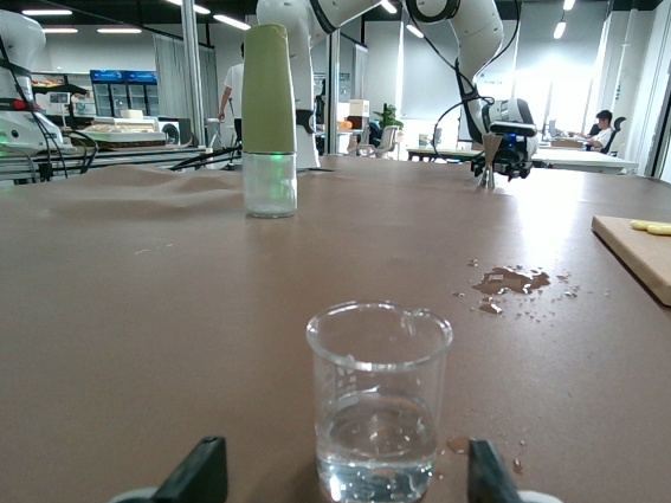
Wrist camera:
What move in the plane perpendicular to the gripper's axis makes the tool tip face the cup near (380, 352) head-on in m?
Answer: 0.010 meters right and 0.036 meters up to line up with the cup near (380, 352).
State whether the small spill near (458, 444) appears left or right of the gripper.
Answer: It's right for the small spill near (458, 444).
